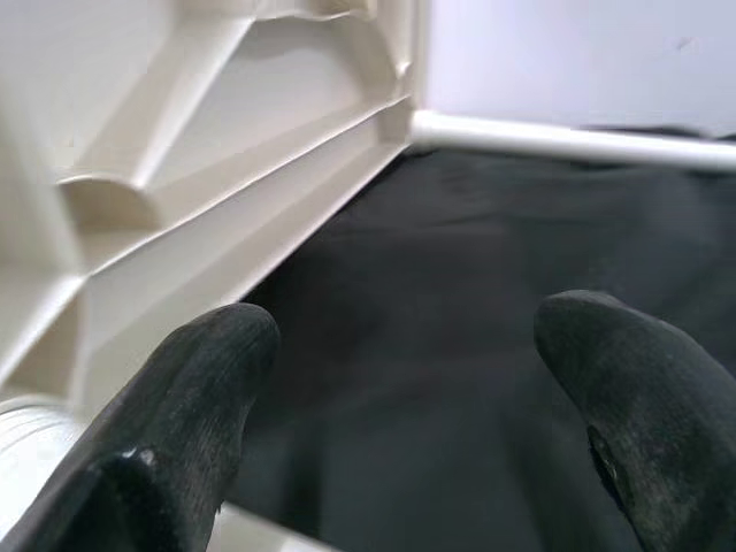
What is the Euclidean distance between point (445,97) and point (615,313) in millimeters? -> roughly 510 millimeters
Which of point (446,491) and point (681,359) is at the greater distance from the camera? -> Point (446,491) is further away.
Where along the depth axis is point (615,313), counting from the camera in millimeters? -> 80 millimeters.
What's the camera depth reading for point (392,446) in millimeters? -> It's about 146 millimeters away.
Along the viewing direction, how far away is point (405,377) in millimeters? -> 174 millimeters.
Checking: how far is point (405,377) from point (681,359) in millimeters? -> Straight line: 116 millimeters.
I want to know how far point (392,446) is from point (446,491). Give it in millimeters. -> Roughly 22 millimeters.
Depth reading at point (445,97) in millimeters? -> Approximately 543 millimeters.
